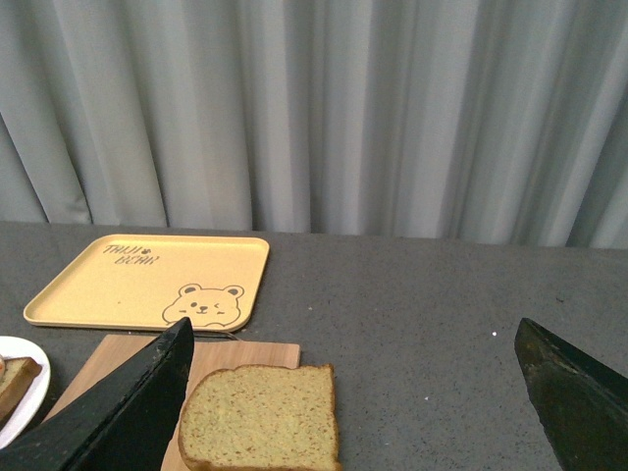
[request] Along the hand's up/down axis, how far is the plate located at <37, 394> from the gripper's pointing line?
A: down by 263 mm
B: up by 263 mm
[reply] A
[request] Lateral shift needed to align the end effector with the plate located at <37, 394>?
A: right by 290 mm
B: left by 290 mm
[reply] B
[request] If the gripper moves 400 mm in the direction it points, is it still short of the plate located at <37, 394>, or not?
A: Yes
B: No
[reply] B
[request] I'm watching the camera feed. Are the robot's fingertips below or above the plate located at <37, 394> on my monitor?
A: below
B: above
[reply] B
